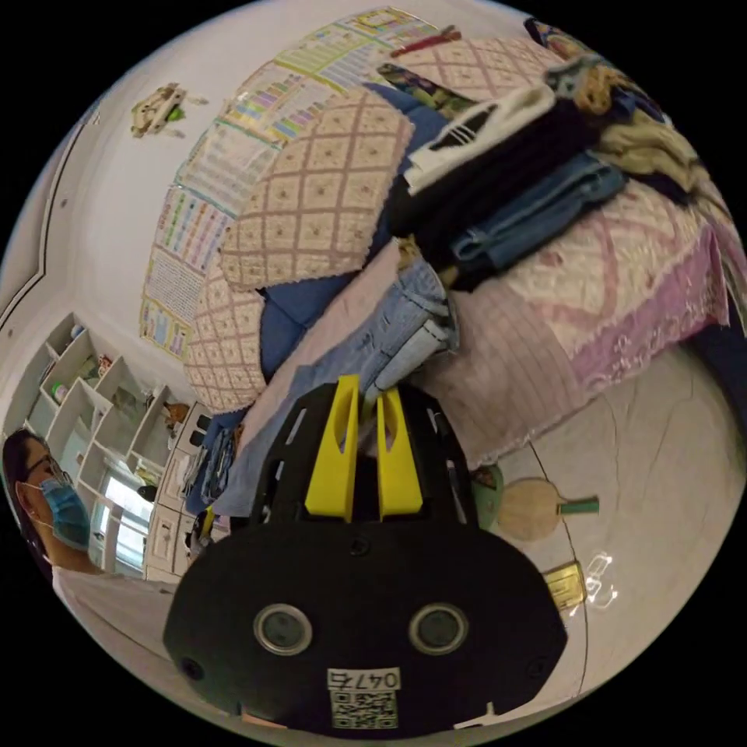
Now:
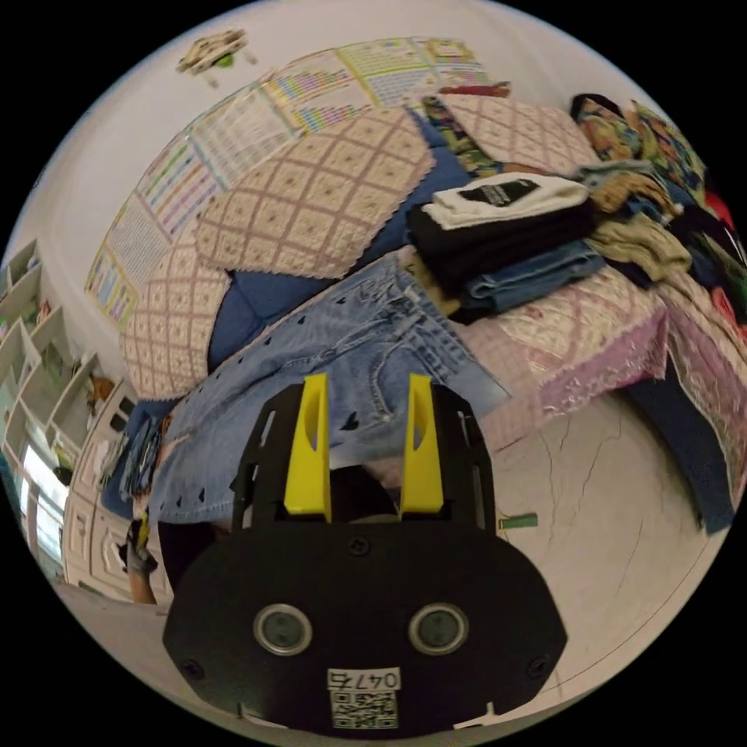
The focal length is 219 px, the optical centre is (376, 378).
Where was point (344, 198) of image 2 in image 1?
[337, 192]
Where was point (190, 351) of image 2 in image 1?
[245, 366]
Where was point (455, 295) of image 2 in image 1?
[449, 261]
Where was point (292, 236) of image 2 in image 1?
[302, 244]
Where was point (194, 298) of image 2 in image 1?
[236, 321]
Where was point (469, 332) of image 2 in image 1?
[473, 301]
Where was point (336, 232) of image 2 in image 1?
[340, 226]
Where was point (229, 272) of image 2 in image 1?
[260, 291]
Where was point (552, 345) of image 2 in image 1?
[582, 298]
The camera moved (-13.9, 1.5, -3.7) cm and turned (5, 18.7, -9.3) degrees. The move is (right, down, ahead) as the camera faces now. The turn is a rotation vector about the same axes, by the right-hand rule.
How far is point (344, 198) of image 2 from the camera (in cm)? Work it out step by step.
Same point in image 1: (337, 192)
Lens distortion: too large to triangulate
Estimated depth ~ 78.3 cm
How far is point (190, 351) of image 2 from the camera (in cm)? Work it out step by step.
Same point in image 1: (245, 366)
Lens distortion: too large to triangulate
Estimated depth ~ 102.3 cm
